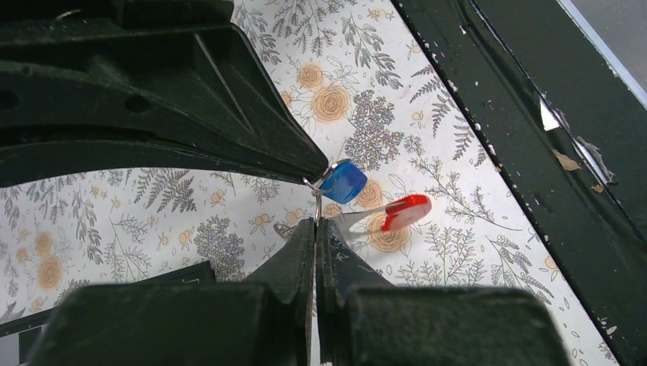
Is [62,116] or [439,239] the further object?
[439,239]

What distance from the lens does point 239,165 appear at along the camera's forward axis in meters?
0.137

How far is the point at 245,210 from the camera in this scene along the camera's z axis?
35.5cm

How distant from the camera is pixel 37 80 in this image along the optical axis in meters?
0.090

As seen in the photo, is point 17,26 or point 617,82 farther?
point 617,82

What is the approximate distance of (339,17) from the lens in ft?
1.200

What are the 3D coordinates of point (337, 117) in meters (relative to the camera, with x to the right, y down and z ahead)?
(0.013, -0.073, 0.346)

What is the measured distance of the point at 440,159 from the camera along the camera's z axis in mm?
310

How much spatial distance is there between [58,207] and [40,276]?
8.9 centimetres

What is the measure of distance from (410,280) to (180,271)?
233mm

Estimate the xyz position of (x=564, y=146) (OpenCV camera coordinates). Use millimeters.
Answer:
(209, -35, 283)

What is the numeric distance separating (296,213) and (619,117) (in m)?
0.298

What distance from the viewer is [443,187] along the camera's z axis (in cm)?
30.5

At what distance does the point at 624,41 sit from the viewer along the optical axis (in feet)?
0.934

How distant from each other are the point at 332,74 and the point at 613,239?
0.966 ft

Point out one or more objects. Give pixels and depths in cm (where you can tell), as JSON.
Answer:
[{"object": "keyring", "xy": [405, 211]}, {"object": "table", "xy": [472, 176], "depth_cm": 30.0}, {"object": "keys", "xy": [343, 183], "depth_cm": 16.3}]

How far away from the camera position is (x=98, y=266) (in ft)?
1.293
